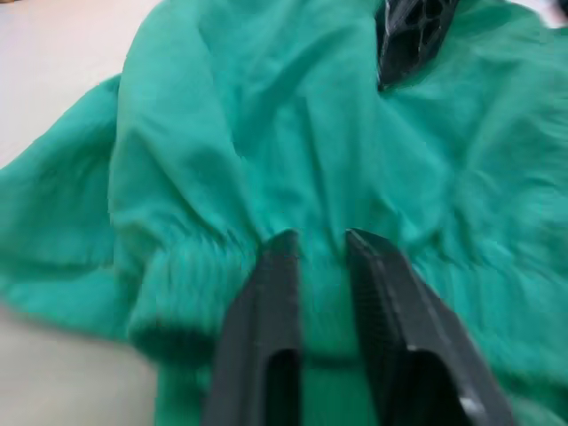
the spot at pixel column 488, row 175 range from camera: 10.9 centimeters
the spot at pixel column 105, row 127 range from camera: 11.7 centimeters
the spot at pixel column 416, row 256 range from camera: 10.0 centimeters
the spot at pixel column 440, row 52 range from camera: 15.3 centimeters
the spot at pixel column 173, row 251 range from camera: 8.8 centimeters
the spot at pixel column 265, row 70 range from camera: 12.7 centimeters
